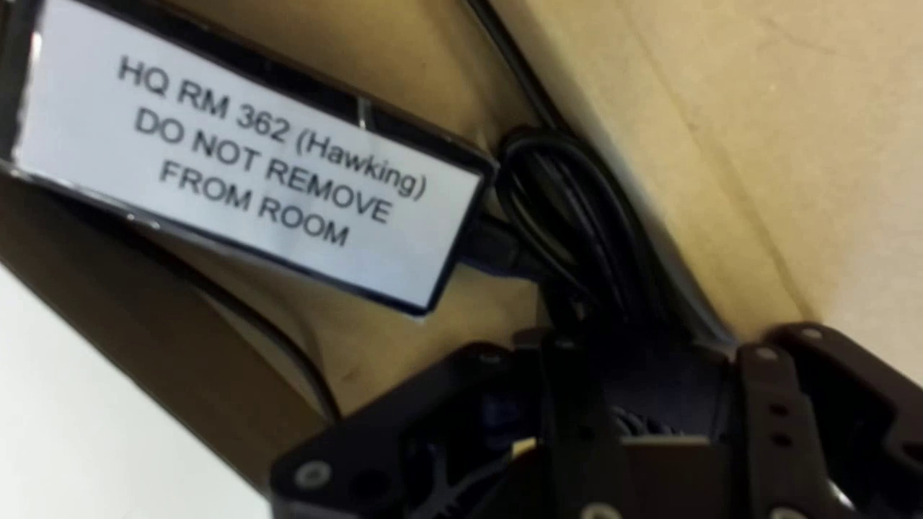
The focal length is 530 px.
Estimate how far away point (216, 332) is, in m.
0.169
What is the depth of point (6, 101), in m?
0.114
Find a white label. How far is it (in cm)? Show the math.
Location: (152, 128)
Endpoints: (207, 230), (265, 88)
Span in pixels = √((265 − 207)² + (230 − 88)²) = 153 px
Actual span ≈ 3.7 cm
Depth = focal length × actual span ÷ span in pixels = 530 × 3.7 ÷ 153 = 12.8 cm
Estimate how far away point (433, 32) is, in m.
0.146
